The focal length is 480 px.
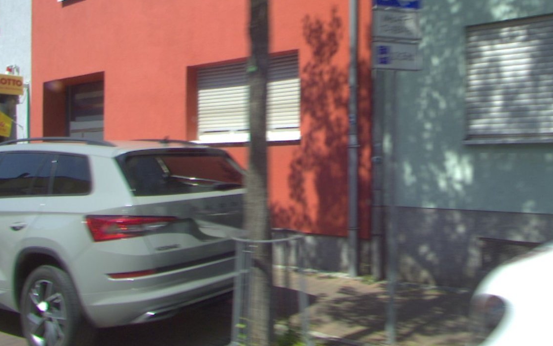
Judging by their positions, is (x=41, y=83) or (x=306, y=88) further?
(x=41, y=83)

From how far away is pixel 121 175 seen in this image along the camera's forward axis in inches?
144

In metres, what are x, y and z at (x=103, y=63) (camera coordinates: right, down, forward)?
(-3.18, -1.98, 9.63)

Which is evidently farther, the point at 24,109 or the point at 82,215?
the point at 24,109

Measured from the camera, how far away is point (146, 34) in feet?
28.9

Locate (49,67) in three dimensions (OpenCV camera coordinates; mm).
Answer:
(-4689, -2155, 10970)

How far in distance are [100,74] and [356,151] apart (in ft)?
21.0

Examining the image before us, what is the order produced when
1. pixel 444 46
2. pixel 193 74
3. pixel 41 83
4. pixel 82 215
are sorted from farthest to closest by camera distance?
pixel 41 83 → pixel 193 74 → pixel 444 46 → pixel 82 215

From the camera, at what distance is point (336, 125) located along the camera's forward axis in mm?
6246

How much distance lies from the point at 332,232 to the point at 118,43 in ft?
18.5

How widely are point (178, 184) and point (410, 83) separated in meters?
3.21

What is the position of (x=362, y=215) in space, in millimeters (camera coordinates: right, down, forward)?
(1077, 516, 5959)

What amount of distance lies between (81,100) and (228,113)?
4784 mm

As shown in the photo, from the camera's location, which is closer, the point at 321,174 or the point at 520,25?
the point at 520,25

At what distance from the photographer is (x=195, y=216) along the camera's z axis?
384cm

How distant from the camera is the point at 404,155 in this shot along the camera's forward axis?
18.2ft

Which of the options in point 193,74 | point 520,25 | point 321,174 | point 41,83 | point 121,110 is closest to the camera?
point 520,25

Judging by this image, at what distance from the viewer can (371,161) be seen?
19.4 ft

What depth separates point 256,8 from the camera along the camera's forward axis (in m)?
3.06

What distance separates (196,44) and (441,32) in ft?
13.5

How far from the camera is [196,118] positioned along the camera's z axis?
827 centimetres

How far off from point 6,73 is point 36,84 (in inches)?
24.0

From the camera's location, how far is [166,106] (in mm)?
8444
